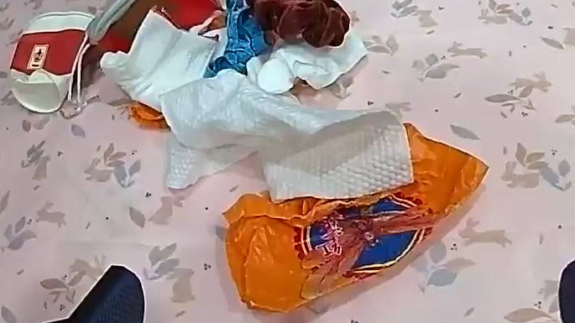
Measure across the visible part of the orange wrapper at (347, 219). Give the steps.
True span ≈ 15.2 cm
Opposite edges: (229, 270), (482, 161)
Span in the image = √((482 − 229)² + (270 − 161)²) = 275 px
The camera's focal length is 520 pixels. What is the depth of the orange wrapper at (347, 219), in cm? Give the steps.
Depth = focal length × true span / span in the image = 520 × 15.2 / 275 = 28.7 cm
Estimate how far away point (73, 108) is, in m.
0.382
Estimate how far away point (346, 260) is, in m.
0.270
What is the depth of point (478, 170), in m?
0.285
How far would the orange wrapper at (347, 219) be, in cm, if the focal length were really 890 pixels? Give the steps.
Depth = focal length × true span / span in the image = 890 × 15.2 / 275 = 49.2 cm
